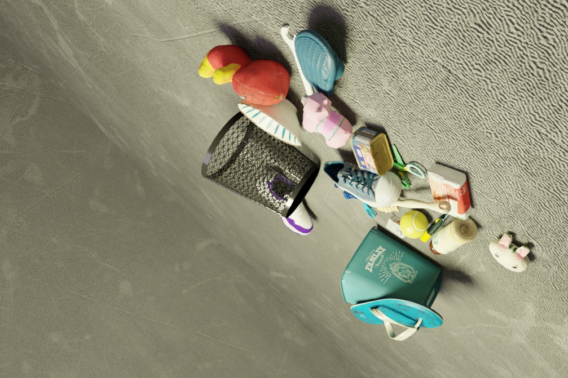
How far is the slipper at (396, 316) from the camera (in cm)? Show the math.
Edges: (351, 305), (437, 327)
True size across the view ~ 22.2 cm
Size in pixels = sqrt((437 - 351)**2 + (327 - 305)**2) = 89 px
Focal length ~ 520 px
Depth = focal length * true size / size in pixels = 520 * 22.2 / 89 = 129.7 cm
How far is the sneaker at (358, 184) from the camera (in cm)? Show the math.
Edges: (324, 170), (402, 188)
True size across the view ~ 18.2 cm
Size in pixels = sqrt((402 - 324)**2 + (188 - 170)**2) = 80 px
Depth = focal length * true size / size in pixels = 520 * 18.2 / 80 = 118.3 cm
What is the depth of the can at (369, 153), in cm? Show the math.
Edges: (372, 129), (372, 172)
True size across the view ~ 9.1 cm
Size in pixels = 172 - 129 = 43 px
Depth = focal length * true size / size in pixels = 520 * 9.1 / 43 = 110.0 cm
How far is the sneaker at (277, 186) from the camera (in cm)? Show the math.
Edges: (275, 173), (305, 235)
True size across the view ~ 21.4 cm
Size in pixels = sqrt((305 - 275)**2 + (235 - 173)**2) = 69 px
Depth = focal length * true size / size in pixels = 520 * 21.4 / 69 = 161.3 cm
